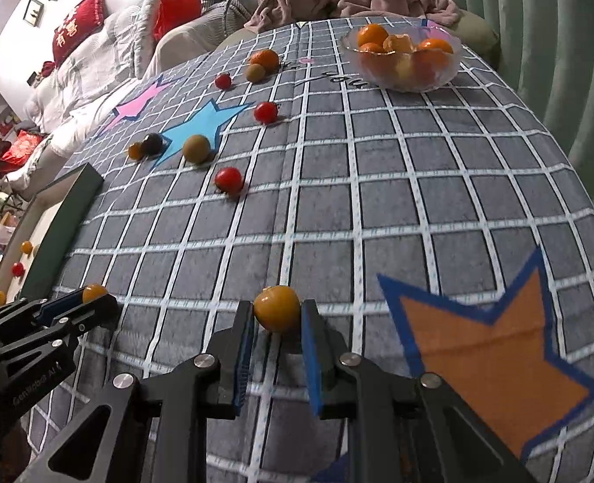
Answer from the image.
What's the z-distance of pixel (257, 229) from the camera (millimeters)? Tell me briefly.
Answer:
Roughly 167 millimeters from the viewpoint.
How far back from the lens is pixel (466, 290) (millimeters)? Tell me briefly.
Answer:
Around 115 millimeters.
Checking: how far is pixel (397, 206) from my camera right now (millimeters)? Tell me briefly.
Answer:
The camera is 152 millimeters from pixel (397, 206).
